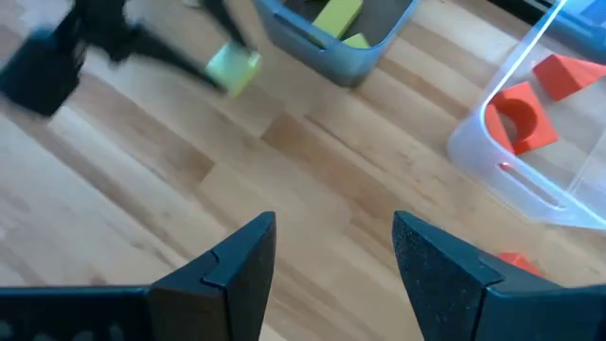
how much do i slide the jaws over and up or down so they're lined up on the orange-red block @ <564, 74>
right 23.0 cm and up 4.1 cm
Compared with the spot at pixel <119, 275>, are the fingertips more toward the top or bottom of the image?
top
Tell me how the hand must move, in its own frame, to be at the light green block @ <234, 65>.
left 6.5 cm, up 5.0 cm and forward 14.0 cm
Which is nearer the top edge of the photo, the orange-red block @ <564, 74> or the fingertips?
the orange-red block @ <564, 74>
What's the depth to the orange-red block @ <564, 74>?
28.7 cm
